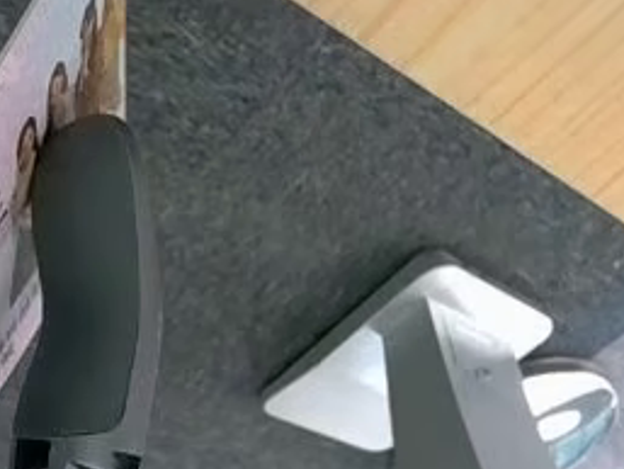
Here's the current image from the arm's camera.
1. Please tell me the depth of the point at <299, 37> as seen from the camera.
Maybe 44.1 in.
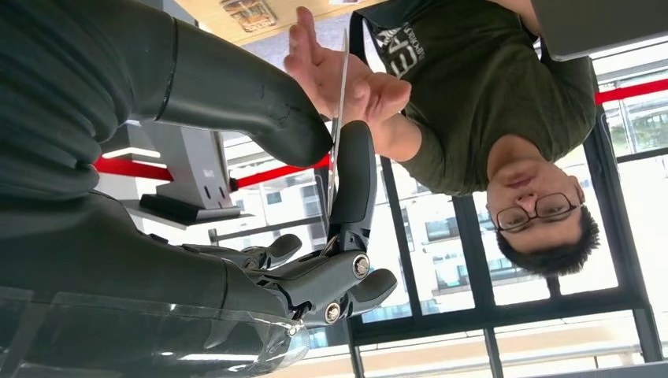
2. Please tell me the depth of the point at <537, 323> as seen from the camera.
Maybe 112.4 in.
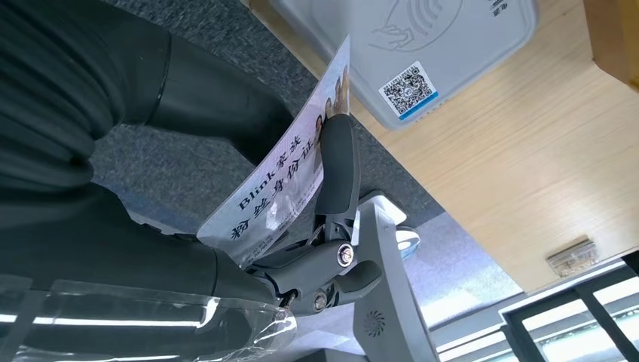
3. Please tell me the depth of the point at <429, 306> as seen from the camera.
Maybe 107.1 in.
